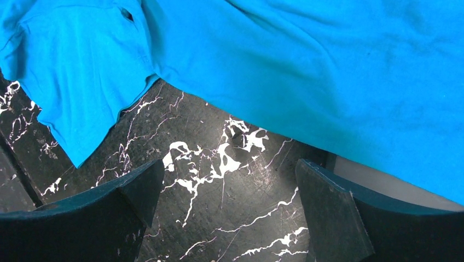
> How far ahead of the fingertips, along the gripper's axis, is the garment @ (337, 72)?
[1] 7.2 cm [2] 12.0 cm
[1]
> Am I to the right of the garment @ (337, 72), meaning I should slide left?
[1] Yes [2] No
[2]
